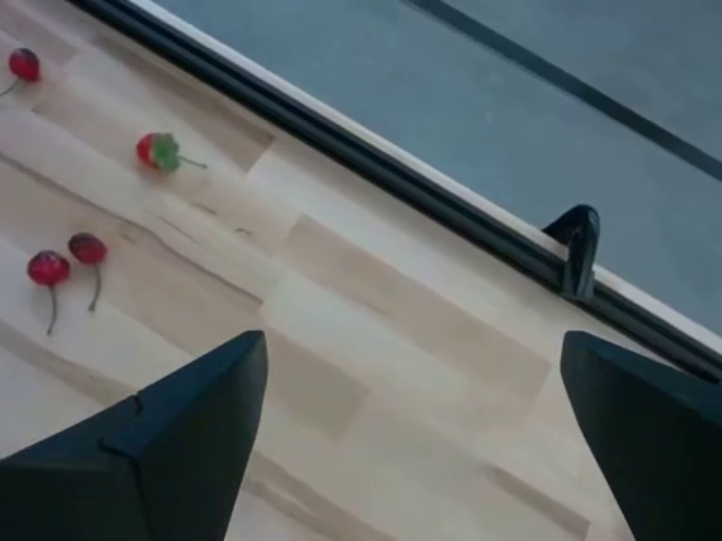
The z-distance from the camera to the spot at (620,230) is 141cm.
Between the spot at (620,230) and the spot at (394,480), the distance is 134cm.
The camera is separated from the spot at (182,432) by 7cm.
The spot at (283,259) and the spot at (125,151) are 15cm apart.
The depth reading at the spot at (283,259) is 37cm.
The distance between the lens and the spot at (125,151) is 38cm.
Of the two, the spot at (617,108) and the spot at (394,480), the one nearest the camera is the spot at (394,480).
